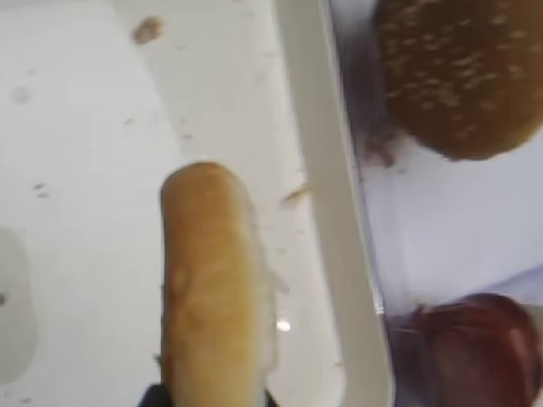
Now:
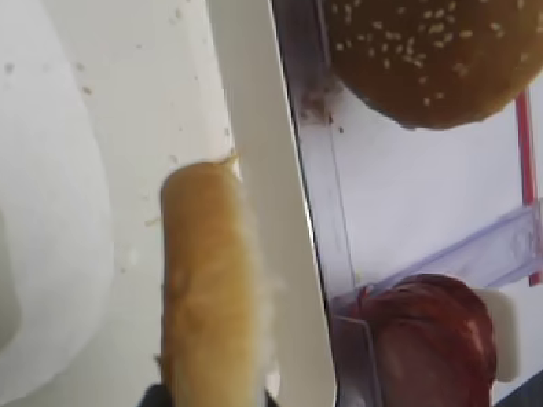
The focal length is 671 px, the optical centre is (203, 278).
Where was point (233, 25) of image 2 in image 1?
[302, 82]
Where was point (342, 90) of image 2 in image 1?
[402, 136]
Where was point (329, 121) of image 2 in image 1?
[390, 163]
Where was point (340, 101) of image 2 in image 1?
[401, 146]
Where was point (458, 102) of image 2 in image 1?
[488, 134]
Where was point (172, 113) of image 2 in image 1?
[252, 151]
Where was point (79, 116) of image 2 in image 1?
[178, 152]
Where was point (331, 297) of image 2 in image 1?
[392, 316]
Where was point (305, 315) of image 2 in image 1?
[366, 323]
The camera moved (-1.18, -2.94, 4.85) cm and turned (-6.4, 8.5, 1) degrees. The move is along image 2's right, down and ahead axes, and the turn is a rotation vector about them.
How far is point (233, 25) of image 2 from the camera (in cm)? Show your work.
In image 1: (302, 82)
Lens distortion: small
Without the rotation = (302, 82) rotated by (6.4, -8.5, -1) degrees = (199, -1)
Shift in x = 199 - 233 = -34 px
Pixels from centre = 199 - 203 = -4 px
Depth = (focal length × move right - pixels from centre × move ahead) / shift = (671 × (-1.18) - (-4) × 4.85) / (-34) = (-791.78 - (-19.4)) / (-34) = -772.38 / (-34) = 22.7 cm
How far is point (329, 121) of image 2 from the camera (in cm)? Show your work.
In image 1: (390, 163)
Lens distortion: small
Without the rotation = (390, 163) rotated by (6.4, -8.5, -1) degrees = (287, 86)
Shift in x = 287 - 329 = -42 px
Pixels from centre = 287 - 203 = 84 px
Depth = (focal length × move right - pixels from centre × move ahead) / shift = (671 × (-1.18) - 84 × 4.85) / (-42) = (-791.78 - 407.4) / (-42) = -1199.18 / (-42) = 28.6 cm
